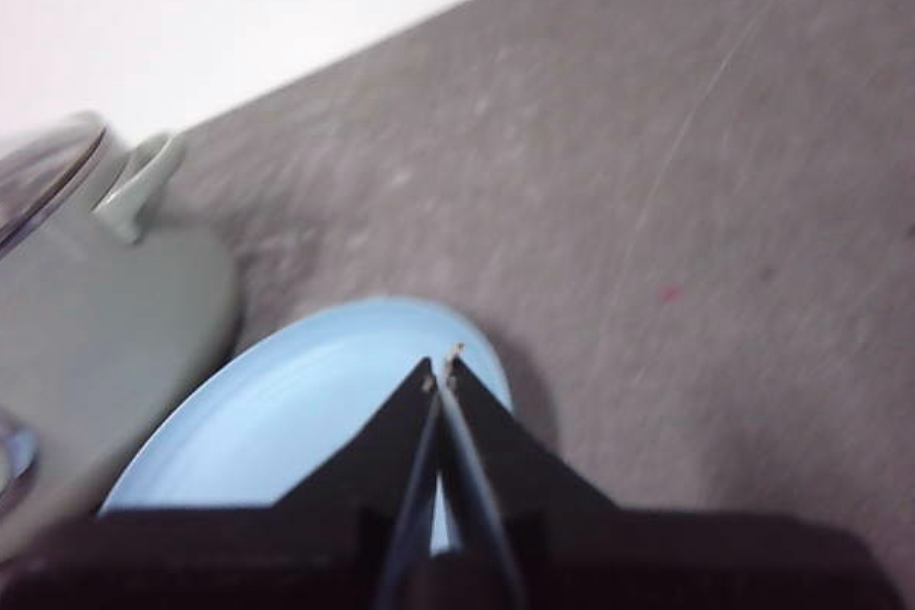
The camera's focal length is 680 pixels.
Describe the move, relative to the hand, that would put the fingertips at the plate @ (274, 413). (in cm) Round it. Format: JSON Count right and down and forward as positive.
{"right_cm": -8, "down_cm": 13, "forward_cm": 17}
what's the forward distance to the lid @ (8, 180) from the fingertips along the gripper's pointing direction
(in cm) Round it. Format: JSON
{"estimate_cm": 31}
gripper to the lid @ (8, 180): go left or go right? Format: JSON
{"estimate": "left"}
